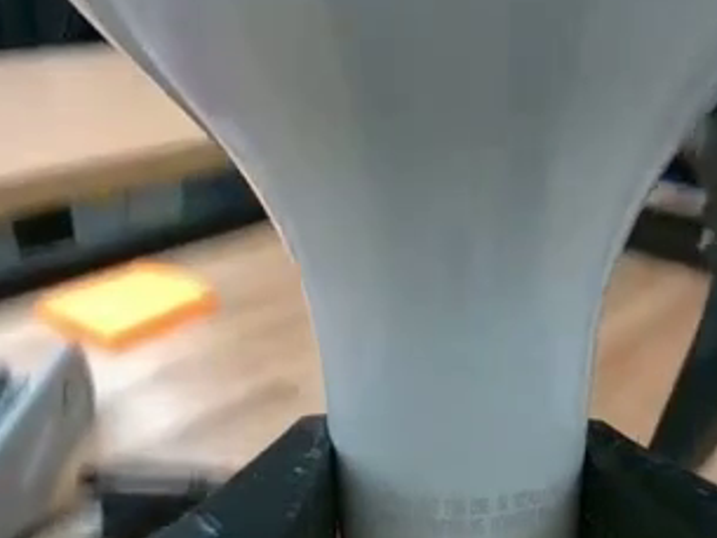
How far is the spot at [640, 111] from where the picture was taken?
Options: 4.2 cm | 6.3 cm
6.3 cm
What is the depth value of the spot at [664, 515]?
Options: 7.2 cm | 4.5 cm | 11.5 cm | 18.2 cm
7.2 cm
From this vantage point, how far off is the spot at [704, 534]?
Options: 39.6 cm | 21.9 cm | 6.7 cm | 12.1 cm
6.7 cm
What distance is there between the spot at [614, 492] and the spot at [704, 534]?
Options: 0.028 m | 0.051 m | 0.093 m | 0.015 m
0.015 m
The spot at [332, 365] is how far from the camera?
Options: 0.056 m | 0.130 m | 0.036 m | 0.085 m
0.085 m
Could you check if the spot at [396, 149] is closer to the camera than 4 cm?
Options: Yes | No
No
